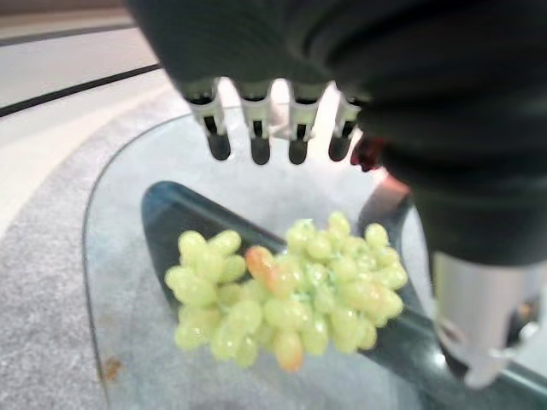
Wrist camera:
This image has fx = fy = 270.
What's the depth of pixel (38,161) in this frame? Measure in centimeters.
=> 83.3
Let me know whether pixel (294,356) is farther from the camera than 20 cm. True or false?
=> false
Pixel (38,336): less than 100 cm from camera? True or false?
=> true
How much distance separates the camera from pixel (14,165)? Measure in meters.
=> 0.804
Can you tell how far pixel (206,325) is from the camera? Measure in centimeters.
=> 11.5
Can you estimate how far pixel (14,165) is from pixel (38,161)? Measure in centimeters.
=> 6.0
